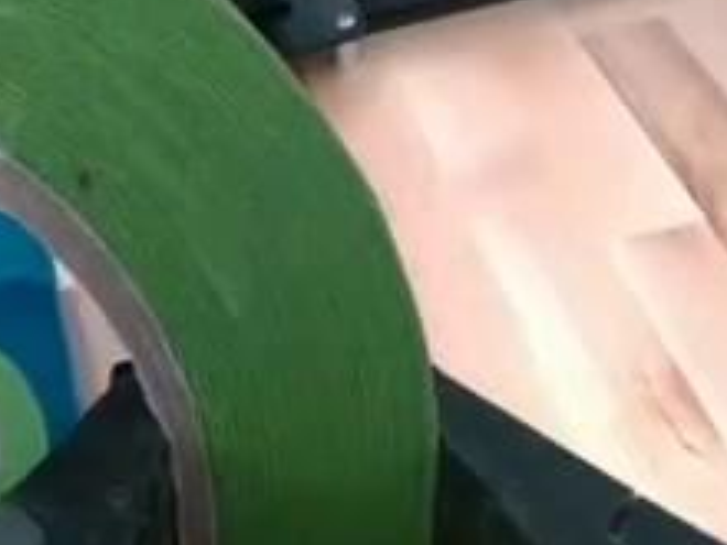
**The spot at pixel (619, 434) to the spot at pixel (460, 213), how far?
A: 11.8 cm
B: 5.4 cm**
A: 11.8 cm

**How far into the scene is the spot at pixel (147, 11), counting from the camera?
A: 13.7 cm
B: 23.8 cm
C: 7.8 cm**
C: 7.8 cm

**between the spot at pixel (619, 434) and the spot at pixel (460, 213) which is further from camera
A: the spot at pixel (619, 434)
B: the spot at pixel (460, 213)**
B: the spot at pixel (460, 213)

